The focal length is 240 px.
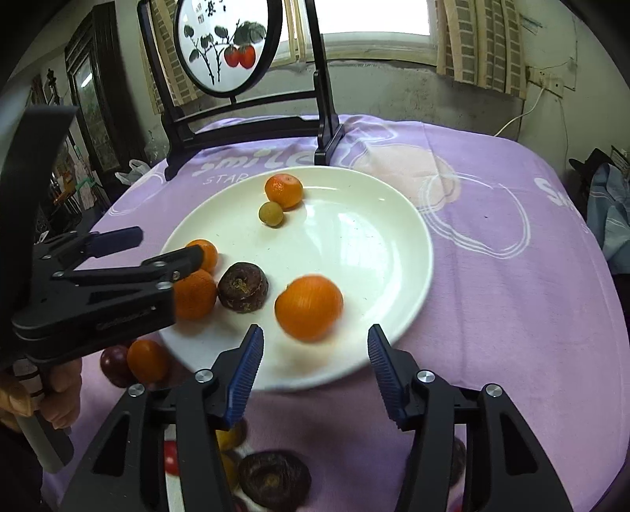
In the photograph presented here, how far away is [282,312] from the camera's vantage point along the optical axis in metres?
0.150

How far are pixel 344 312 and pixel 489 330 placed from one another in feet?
0.393

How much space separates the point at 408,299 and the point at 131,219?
444 mm

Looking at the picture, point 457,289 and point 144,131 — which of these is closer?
point 457,289

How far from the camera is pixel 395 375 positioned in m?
0.079

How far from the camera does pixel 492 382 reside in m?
0.127

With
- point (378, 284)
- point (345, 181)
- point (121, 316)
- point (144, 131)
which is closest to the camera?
point (121, 316)

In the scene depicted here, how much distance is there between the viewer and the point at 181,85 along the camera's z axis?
74.5 centimetres

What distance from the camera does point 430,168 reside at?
0.281 m

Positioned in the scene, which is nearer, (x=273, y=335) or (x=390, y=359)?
(x=390, y=359)

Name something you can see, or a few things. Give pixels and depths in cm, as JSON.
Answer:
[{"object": "orange", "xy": [308, 308], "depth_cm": 14.5}]

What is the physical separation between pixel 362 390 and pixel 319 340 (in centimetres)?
4.7

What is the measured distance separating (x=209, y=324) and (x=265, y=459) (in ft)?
0.381

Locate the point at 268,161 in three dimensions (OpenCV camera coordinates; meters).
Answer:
(-0.078, -0.174, 0.362)

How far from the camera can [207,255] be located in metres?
0.208

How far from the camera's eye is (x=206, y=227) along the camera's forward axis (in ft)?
0.845

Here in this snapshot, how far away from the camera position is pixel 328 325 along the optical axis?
0.152 meters

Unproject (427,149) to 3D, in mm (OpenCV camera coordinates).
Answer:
(171, -183, 314)
